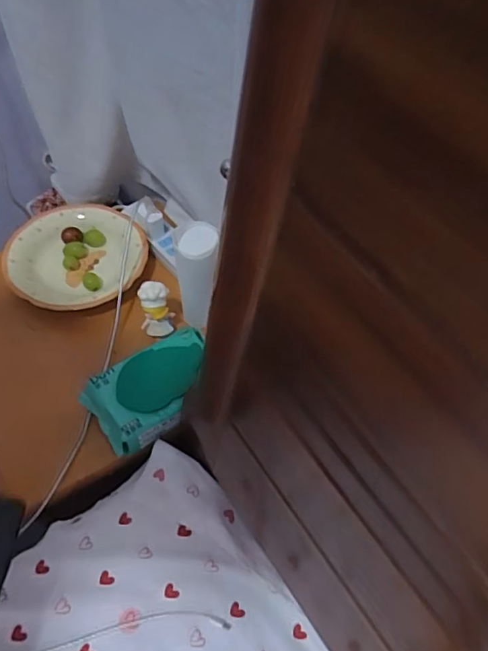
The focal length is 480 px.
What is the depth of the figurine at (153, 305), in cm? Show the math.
Opposite edges: (152, 281), (160, 338)
True span ≈ 8.2 cm
Span in the image = √((160 − 152)² + (338 − 281)²) = 58 px
Depth = focal length × true span ÷ span in the image = 480 × 8.2 ÷ 58 = 67.9 cm
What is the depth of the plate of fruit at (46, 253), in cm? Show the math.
Opposite edges: (1, 257), (148, 257)
True span ≈ 22.9 cm
Span in the image = 148 − 1 = 147 px
Depth = focal length × true span ÷ span in the image = 480 × 22.9 ÷ 147 = 74.8 cm
